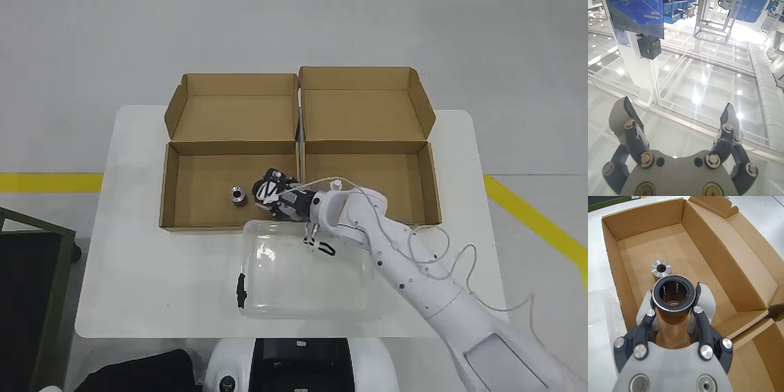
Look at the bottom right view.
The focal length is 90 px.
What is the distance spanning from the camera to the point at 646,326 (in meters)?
0.073

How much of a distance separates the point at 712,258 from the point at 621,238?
0.252m

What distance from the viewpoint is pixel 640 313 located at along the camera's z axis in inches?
3.52

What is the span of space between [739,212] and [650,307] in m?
0.459

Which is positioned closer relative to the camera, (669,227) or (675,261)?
(675,261)

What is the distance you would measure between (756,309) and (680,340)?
0.498ft

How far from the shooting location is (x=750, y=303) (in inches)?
6.75

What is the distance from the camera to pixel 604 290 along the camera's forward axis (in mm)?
179

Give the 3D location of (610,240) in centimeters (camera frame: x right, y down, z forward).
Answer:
(-16.7, -11.8, 16.8)

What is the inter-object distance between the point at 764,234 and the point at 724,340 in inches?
74.51

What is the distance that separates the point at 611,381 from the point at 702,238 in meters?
0.355

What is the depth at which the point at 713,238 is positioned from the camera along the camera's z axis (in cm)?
18.8

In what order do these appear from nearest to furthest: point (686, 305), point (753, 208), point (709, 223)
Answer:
1. point (686, 305)
2. point (709, 223)
3. point (753, 208)

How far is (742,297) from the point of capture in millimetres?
183

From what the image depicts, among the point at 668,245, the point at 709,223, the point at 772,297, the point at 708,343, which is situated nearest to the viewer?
the point at 708,343

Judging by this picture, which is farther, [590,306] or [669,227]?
[669,227]

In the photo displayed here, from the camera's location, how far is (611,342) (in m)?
0.157

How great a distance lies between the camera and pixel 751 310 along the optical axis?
0.175m

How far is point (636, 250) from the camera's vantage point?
21.5cm

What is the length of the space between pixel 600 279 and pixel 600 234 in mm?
157

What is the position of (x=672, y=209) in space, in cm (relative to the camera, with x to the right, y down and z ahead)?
(-3.6, -22.6, 21.5)

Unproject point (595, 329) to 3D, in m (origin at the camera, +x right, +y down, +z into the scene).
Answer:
(-0.183, 0.073, 0.156)
